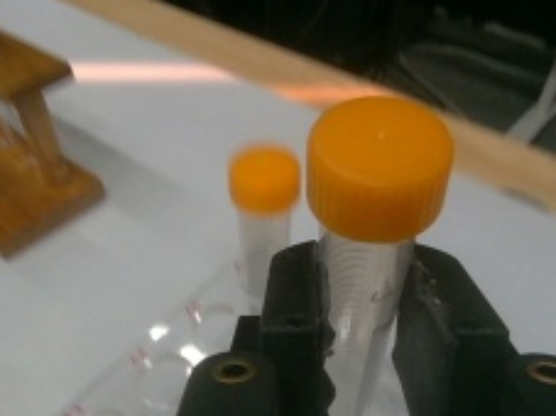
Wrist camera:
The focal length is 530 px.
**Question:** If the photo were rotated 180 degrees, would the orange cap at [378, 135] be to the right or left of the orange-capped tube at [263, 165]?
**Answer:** Left

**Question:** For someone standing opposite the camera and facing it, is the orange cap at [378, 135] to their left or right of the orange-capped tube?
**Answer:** Left

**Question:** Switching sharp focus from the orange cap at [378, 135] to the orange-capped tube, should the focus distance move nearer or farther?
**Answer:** Farther

